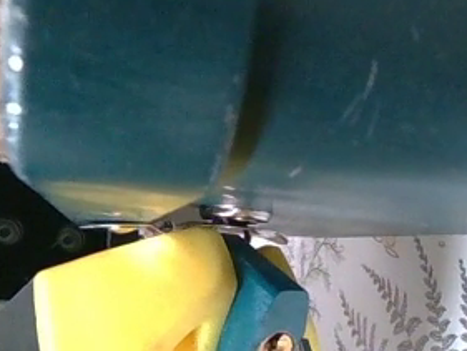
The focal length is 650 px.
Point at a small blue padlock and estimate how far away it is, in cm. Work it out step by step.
Position in the image: (256, 336)
Opposite edges: (223, 325), (302, 332)
Size in the image = √((302 − 223)² + (332 − 325)²) = 79 px
Physical size ≈ 1.4 cm
Distance = focal length × physical size / size in the image = 650 × 1.4 / 79 = 11.5 cm
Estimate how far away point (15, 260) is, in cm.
17.8
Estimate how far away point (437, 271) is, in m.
0.18
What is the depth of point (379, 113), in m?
0.06
